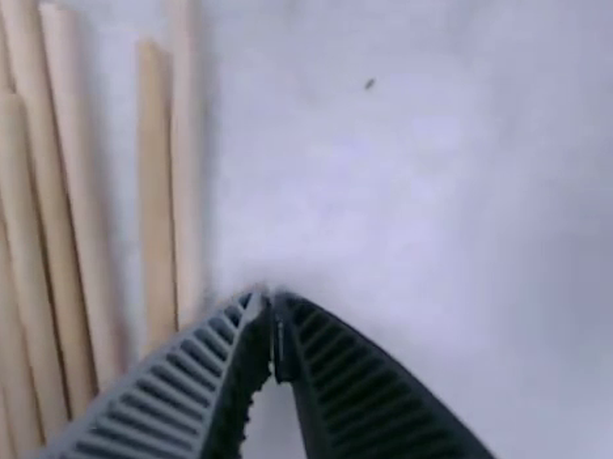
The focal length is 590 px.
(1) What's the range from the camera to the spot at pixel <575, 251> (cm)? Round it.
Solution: 12 centimetres.
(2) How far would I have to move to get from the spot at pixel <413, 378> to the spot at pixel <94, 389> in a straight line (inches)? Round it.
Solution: 3 inches.
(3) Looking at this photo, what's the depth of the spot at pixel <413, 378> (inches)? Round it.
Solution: 4 inches.
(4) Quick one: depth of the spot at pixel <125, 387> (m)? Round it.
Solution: 0.10 metres.
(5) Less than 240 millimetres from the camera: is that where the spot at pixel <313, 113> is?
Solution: Yes.
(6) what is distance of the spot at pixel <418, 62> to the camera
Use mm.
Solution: 107 millimetres.
